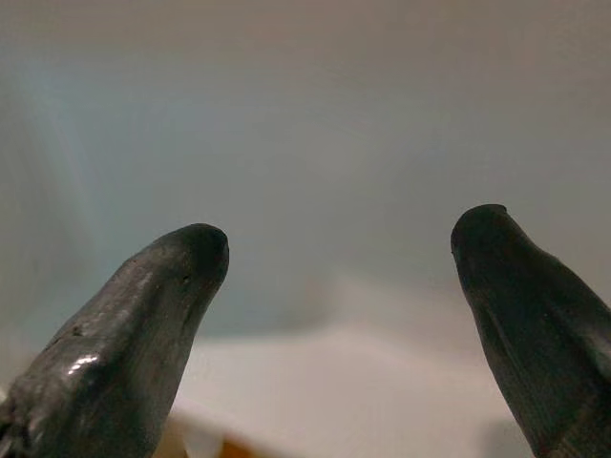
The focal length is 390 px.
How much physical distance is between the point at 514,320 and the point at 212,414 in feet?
0.482

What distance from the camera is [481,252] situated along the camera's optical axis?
8.3 cm

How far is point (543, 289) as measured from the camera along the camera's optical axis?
6.5cm

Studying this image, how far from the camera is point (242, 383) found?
0.183 m

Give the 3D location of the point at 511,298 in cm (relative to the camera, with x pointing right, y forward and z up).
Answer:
(3.9, 7.1, -1.4)

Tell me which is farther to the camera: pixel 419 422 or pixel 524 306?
pixel 419 422

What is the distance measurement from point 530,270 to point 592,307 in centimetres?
1.1

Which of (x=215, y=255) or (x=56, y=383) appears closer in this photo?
(x=56, y=383)

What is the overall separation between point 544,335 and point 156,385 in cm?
6.7

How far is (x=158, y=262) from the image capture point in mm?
71

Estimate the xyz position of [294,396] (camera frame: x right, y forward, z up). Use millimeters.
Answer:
(-5, 177, -79)

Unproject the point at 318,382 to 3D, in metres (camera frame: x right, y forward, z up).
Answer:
(0.007, 0.181, -0.074)

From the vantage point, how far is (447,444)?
5.85 inches

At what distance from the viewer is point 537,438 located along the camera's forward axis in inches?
2.61

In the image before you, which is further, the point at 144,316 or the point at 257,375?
the point at 257,375

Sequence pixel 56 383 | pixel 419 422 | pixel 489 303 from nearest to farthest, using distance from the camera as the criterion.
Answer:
pixel 56 383
pixel 489 303
pixel 419 422

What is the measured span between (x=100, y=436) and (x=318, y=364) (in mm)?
142

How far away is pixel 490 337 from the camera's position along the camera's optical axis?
0.079 meters

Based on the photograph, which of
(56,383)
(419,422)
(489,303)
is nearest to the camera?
(56,383)

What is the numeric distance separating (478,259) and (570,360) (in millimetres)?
29

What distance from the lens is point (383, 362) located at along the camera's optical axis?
182mm

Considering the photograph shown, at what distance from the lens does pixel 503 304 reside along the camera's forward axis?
74 millimetres
